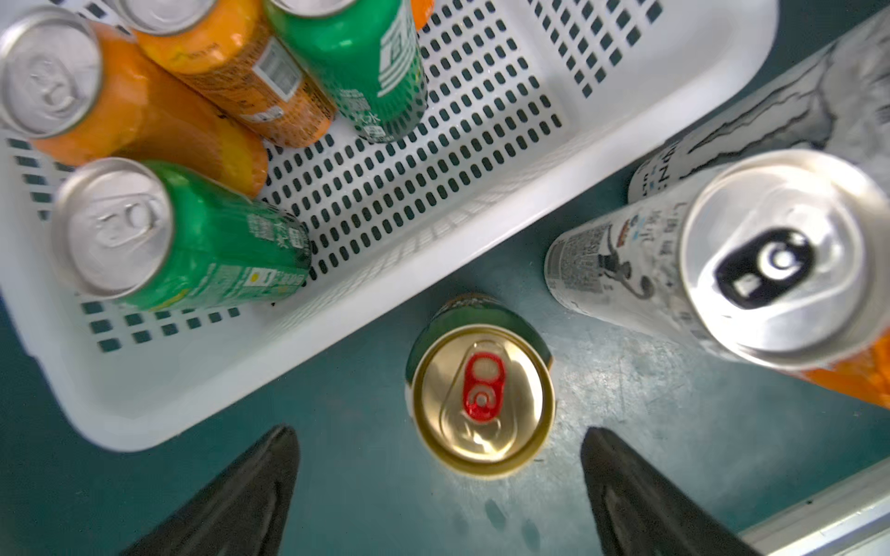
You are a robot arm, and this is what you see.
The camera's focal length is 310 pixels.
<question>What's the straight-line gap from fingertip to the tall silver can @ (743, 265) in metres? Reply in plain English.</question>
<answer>It measures 0.097 metres.</answer>
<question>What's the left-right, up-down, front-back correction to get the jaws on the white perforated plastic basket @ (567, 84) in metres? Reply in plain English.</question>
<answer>0.088 metres to the right, 0.097 metres up and 0.186 metres forward, gripper frame.</answer>
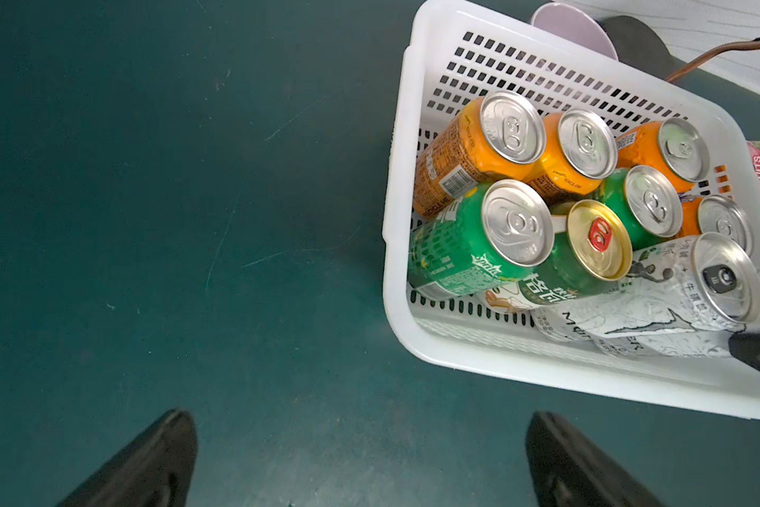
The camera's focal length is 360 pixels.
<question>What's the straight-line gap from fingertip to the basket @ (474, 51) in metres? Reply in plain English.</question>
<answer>It measures 0.308 metres.</answer>
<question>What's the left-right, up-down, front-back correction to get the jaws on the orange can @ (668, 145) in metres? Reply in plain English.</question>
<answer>0.247 metres to the right, 0.016 metres up and 0.221 metres forward, gripper frame.</answer>
